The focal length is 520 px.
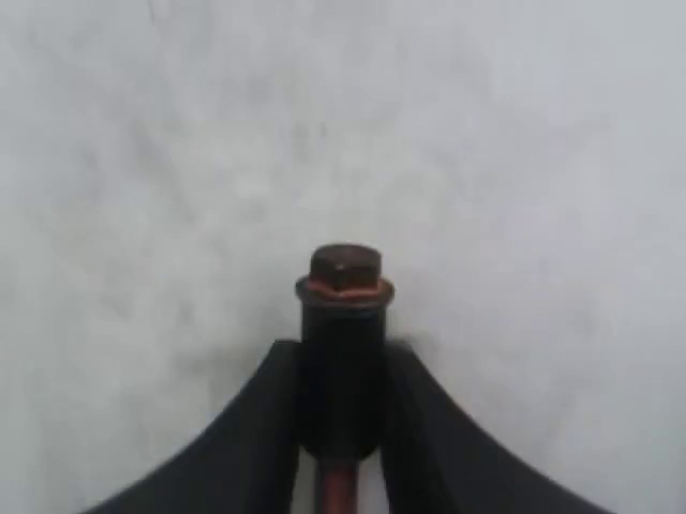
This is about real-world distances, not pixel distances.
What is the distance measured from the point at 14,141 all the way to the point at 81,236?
0.093 ft

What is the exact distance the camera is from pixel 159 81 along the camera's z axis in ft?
0.430

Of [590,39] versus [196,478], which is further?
[590,39]

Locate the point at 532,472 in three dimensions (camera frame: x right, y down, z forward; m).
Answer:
(0.025, 0.032, 0.070)

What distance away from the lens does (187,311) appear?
13.3 cm

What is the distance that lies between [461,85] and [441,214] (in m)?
0.033

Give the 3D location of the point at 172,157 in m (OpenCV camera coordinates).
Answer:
(-0.043, -0.019, 0.132)

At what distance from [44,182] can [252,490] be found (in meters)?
0.103

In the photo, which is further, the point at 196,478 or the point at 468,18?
the point at 468,18

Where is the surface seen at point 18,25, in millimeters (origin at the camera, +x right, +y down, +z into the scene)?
(-80, -51, 130)

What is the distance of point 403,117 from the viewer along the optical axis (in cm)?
13.3

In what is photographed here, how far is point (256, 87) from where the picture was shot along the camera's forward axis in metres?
0.132

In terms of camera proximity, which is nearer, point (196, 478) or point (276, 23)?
point (196, 478)

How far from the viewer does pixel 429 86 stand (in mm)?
133

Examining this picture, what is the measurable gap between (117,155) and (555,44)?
0.113 meters

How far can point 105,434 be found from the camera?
133 millimetres

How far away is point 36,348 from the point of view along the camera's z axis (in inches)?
5.23

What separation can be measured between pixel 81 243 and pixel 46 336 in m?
0.025

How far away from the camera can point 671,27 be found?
0.133 metres

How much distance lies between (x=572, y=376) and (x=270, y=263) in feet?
0.269

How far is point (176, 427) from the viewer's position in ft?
0.437
